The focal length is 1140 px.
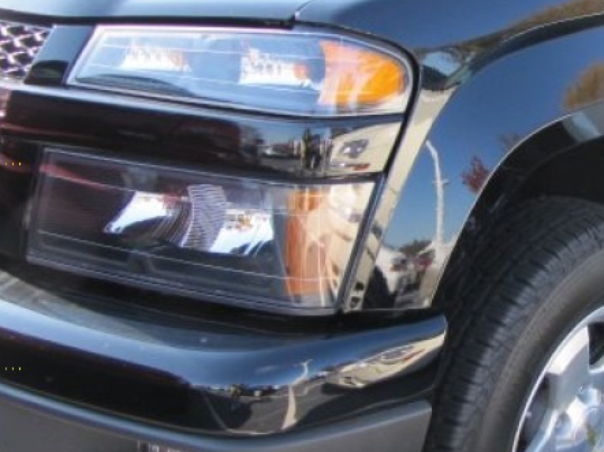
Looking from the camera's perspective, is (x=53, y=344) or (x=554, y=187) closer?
(x=53, y=344)

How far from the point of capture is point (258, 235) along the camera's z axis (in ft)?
5.81

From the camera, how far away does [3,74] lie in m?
1.95

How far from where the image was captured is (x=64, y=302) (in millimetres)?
1869

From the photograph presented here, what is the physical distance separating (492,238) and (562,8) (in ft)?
1.45

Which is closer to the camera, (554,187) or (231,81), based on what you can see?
(231,81)

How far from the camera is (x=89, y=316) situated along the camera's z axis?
5.99 feet

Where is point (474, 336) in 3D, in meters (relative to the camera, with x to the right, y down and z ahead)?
(0.30, 0.19, 1.95)

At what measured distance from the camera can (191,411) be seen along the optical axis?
1.72 metres

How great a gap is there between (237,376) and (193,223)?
261mm

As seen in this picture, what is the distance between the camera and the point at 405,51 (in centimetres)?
179

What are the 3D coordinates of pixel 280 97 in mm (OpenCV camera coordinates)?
(-31, -196, 1749)

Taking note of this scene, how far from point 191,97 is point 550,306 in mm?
745

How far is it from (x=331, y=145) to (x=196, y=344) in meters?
0.36

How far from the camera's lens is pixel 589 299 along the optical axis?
2.12 m

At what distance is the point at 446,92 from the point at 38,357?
0.76 meters

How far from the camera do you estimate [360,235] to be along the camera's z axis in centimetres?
176

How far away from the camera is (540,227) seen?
2.10 m

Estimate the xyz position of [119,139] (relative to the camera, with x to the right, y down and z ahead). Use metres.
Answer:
(-0.28, -0.13, 1.82)

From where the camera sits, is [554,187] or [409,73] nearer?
[409,73]

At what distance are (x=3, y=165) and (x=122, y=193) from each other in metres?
0.25
